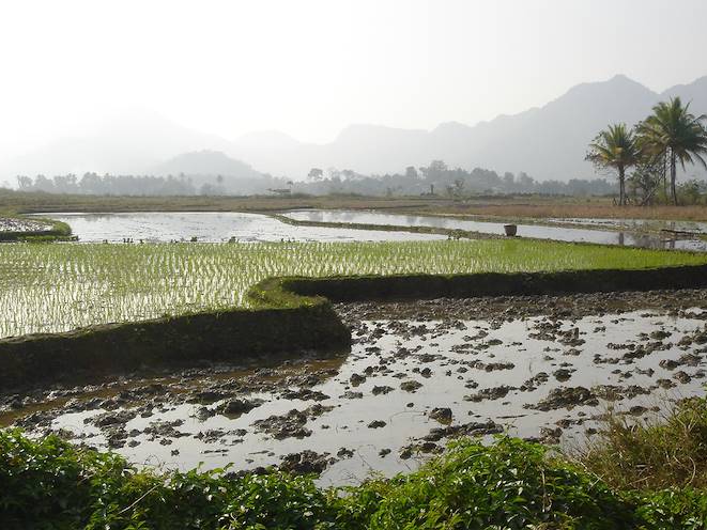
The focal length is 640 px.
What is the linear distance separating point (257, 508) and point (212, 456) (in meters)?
2.28

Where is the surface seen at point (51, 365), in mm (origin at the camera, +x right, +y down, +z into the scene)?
(-3726, 1249, 7912)

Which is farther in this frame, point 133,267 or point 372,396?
point 133,267

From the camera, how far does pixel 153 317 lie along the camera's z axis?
9.65 m

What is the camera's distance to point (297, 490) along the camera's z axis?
362cm

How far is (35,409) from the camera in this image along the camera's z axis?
6.88 meters

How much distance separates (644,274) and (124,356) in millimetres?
10701

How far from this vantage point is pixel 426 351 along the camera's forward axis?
9.01 m

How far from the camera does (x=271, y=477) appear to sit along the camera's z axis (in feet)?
12.1

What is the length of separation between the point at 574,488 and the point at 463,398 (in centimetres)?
388

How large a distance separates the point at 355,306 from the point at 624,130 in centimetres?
3321

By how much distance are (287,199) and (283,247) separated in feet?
130

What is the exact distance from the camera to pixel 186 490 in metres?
3.65

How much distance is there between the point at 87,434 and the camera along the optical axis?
6156 millimetres

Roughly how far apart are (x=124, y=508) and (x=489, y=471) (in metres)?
2.03

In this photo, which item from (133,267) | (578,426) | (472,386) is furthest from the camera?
(133,267)

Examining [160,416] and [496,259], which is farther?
[496,259]

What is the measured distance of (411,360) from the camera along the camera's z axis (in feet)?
28.0

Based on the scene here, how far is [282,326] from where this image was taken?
9.23 metres

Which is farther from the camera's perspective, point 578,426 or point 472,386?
point 472,386

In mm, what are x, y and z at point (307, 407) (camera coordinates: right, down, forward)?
(-492, 1527, 6855)

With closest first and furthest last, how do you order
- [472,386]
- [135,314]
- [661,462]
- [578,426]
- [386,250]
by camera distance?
[661,462] < [578,426] < [472,386] < [135,314] < [386,250]

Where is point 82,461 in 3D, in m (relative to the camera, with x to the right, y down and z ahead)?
(-1.64, 1.19, 3.88)
